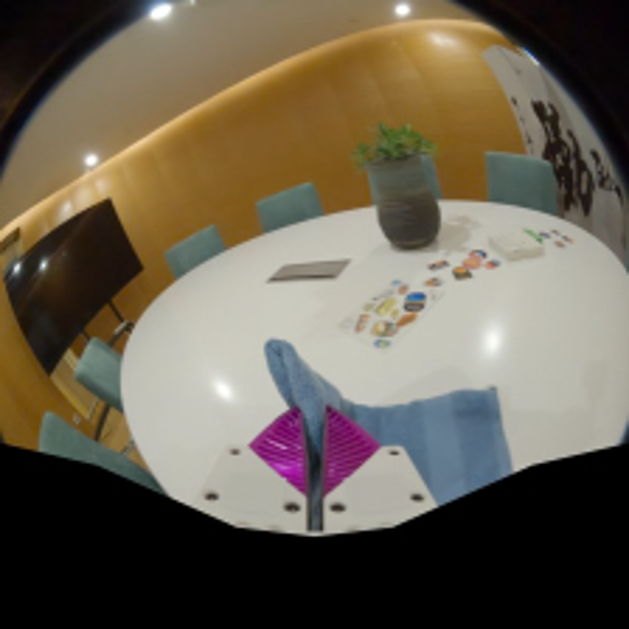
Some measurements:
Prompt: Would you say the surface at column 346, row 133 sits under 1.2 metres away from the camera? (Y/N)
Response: N.

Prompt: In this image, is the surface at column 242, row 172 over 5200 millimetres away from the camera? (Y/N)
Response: N.

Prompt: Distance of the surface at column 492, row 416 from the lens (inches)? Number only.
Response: 8.8

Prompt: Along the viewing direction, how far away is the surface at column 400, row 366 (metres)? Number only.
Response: 0.386

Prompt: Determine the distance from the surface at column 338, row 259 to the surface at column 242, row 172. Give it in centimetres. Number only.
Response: 257.2

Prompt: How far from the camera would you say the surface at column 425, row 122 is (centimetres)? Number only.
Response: 171.5

